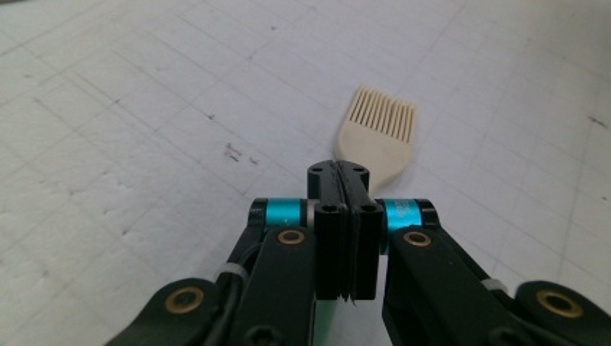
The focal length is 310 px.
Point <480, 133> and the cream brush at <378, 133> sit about 5.6 cm from each other.
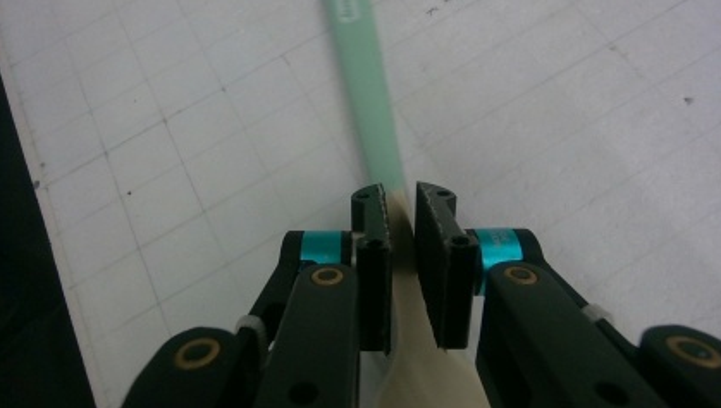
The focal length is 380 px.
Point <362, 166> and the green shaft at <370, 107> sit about 2.1 cm from each other.
